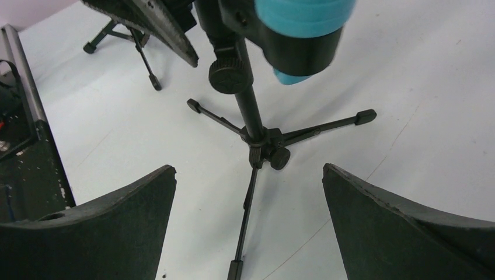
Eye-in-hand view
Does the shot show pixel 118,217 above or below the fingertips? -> Below.
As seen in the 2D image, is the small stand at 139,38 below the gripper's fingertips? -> No.
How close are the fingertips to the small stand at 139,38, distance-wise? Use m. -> ~0.345 m.
